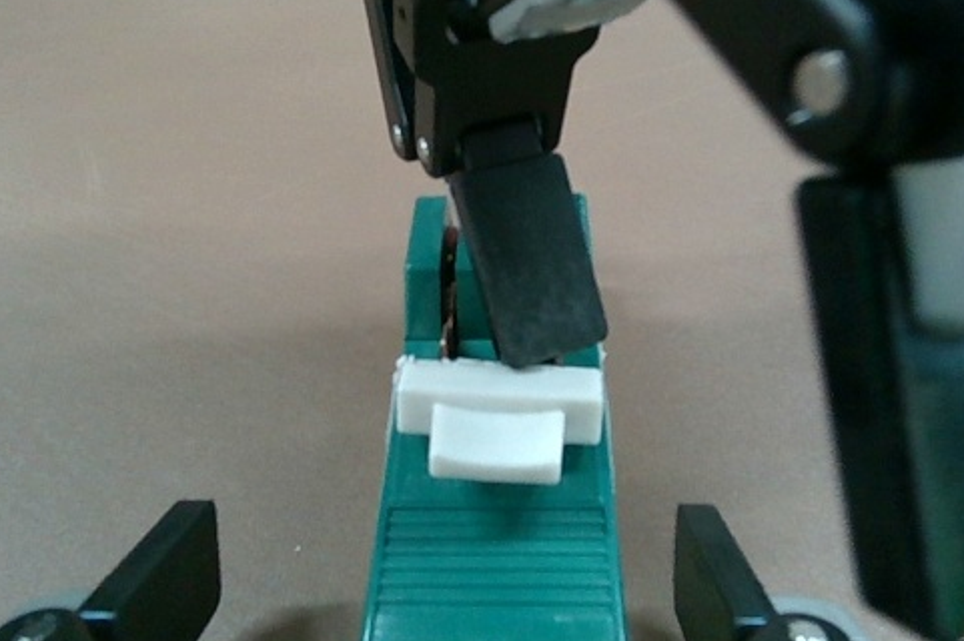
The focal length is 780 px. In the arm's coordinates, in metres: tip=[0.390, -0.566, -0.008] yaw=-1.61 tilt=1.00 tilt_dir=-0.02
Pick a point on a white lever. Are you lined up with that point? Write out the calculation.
White lever: at (498, 415)
Going straight down, the gripper lands at: (446, 548)
Gap right in the image ≈ 0.013 m
Gap up in the image ≈ 0.002 m
Image right, in the arm's axes = (cos(yaw), sin(yaw)) = (cos(-1.61), sin(-1.61)) = (-0.039, -0.999)
Image up, in the arm's axes = (-sin(yaw), cos(yaw)) = (0.999, -0.039)
Move = gap right × image right + gap up × image up = 0.013 × (-0.039, -0.999) + 0.002 × (0.999, -0.039) = (0.001, -0.013) m
Target = tip + move = (0.390, -0.566) + (0.001, -0.013) = (0.391, -0.579) m
Length of the move = √(0.001² + (-0.013)²) = 0.013 m
Lined up (within 0.02 m)? 0.013 < 0.02, so yes
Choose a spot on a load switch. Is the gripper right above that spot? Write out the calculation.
Load switch: at (494, 537)
Going straight down, the gripper lands at: (446, 548)
Gap right in the image ≈ 0.011 m
Gap up in the image ≈ -0.016 m
Image right, in the arm's axes = (cos(yaw), sin(yaw)) = (cos(-1.61), sin(-1.61)) = (-0.039, -0.999)
Image up, in the arm's axes = (-sin(yaw), cos(yaw)) = (0.999, -0.039)
Move = gap right × image right + gap up × image up = 0.011 × (-0.039, -0.999) + (-0.016) × (0.999, -0.039) = (-0.016, -0.010) m
Target = tip + move = (0.390, -0.566) + (-0.016, -0.010) = (0.374, -0.576) m
Length of the move = √((-0.016)² + (-0.010)²) = 0.019 m
Lined up (within 0.02 m)? 0.019 < 0.02, so yes
